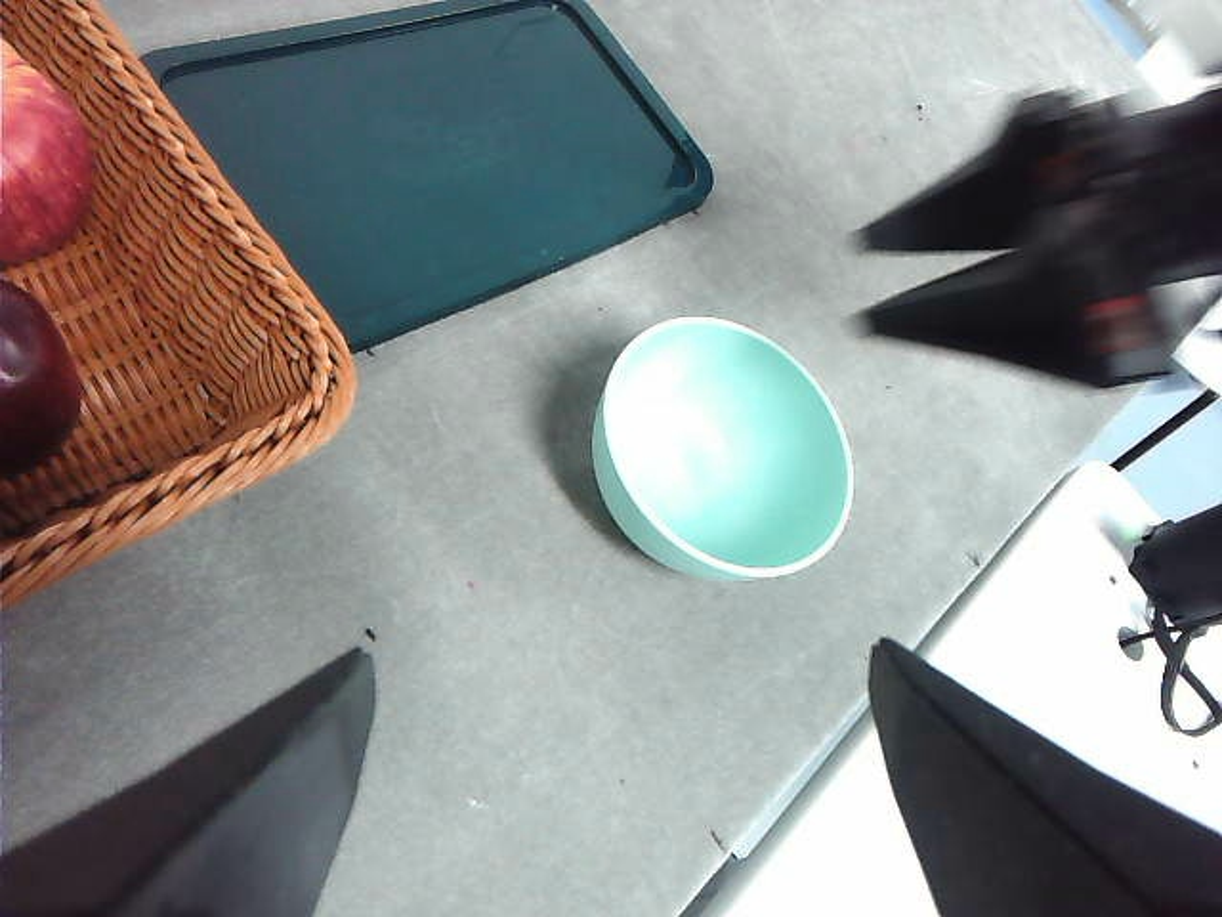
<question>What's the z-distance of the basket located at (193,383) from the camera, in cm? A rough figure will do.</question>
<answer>Somewhere near 33 centimeters.</answer>
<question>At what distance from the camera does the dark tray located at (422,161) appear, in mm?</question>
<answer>Depth: 424 millimeters.</answer>
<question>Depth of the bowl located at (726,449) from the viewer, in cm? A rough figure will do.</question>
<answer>Estimated at 43 centimeters.</answer>
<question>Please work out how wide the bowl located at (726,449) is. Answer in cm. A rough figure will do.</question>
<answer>Approximately 12 centimeters.</answer>
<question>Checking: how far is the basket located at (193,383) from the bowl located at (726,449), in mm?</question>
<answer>239 millimeters</answer>
